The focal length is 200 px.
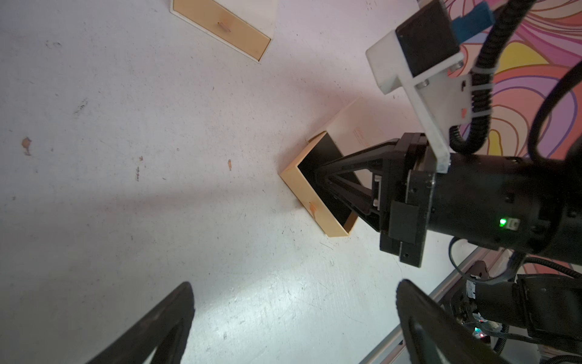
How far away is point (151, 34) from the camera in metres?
0.176

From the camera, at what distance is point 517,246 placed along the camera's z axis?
0.421ft

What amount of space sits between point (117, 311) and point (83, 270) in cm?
3.1

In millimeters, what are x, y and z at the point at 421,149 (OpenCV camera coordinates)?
(100, -21, 157)

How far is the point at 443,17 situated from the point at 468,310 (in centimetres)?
42.9

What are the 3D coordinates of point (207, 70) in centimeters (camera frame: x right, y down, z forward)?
(-8.2, -9.8, 19.7)

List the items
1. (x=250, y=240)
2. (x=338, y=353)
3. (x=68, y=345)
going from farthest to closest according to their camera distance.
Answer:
(x=338, y=353)
(x=250, y=240)
(x=68, y=345)

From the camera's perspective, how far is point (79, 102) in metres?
0.140

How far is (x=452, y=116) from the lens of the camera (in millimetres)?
133

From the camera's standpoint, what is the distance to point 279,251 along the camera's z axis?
19.6cm

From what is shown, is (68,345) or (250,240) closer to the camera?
(68,345)

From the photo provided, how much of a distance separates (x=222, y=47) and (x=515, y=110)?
710 mm

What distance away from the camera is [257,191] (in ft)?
0.649

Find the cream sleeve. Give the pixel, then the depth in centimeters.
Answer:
(356,126), 25.1 centimeters

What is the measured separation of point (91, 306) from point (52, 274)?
2.7 centimetres

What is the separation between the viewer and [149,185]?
15.1 cm

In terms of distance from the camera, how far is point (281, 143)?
0.739ft

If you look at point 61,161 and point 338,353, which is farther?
point 338,353
